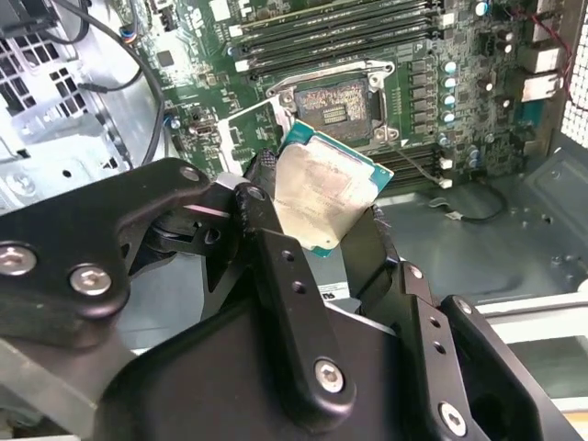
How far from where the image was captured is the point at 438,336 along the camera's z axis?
0.289 ft

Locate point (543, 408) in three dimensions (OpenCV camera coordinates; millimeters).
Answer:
(58, 44, 83)

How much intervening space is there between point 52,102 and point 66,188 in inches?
2.81

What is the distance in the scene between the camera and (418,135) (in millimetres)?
314

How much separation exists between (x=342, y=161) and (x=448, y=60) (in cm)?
19.7

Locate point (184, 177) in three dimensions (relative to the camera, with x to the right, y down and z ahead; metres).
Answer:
(-0.030, -0.011, 0.101)

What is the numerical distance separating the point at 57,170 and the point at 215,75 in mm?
135

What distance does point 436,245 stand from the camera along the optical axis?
11.47 inches

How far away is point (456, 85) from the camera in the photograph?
28.9 centimetres

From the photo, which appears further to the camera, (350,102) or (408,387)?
(350,102)

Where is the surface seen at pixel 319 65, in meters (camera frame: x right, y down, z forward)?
(0.021, -0.119, 0.282)

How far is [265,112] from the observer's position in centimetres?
30.6

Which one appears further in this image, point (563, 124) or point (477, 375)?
point (563, 124)

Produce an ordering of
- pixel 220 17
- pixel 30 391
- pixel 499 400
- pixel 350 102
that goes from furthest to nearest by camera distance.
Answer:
pixel 350 102
pixel 220 17
pixel 499 400
pixel 30 391

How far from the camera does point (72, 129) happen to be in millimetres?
248

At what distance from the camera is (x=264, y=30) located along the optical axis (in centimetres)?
26.5

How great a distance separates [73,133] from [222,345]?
23.1 centimetres

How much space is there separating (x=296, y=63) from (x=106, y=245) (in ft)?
0.82

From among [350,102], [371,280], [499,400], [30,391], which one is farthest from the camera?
[350,102]

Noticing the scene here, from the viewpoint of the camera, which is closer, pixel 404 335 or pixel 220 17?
pixel 404 335

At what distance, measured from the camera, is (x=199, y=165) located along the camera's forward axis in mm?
336

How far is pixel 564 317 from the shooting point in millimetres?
224
